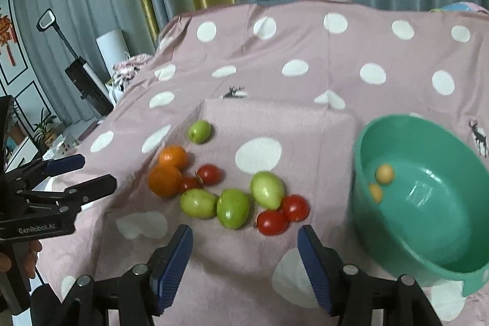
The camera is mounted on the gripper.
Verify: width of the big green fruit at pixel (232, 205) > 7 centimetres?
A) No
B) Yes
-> A) No
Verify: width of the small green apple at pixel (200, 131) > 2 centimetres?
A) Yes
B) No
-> A) Yes
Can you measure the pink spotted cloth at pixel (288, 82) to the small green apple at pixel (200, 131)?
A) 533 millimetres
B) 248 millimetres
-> B) 248 millimetres
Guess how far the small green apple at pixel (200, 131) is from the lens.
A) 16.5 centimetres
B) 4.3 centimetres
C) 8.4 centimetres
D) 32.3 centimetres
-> D) 32.3 centimetres
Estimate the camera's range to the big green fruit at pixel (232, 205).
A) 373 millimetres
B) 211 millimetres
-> B) 211 millimetres
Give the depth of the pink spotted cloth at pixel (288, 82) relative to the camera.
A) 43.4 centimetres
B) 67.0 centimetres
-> A) 43.4 centimetres
